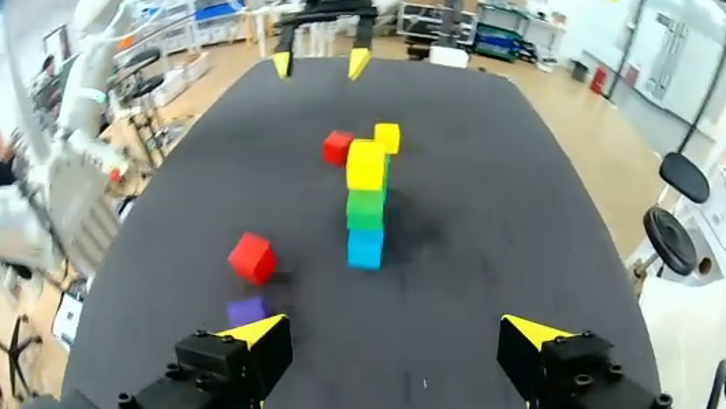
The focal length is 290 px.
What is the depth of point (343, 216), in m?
0.305
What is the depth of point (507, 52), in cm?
337.2
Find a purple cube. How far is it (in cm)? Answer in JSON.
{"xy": [246, 311], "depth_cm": 19.1}
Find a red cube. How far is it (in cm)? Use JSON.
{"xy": [252, 259], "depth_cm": 22.2}
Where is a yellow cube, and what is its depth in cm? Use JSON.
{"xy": [367, 159], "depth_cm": 23.2}
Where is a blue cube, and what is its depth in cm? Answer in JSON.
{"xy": [364, 242], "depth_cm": 25.5}
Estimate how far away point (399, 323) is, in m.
0.235
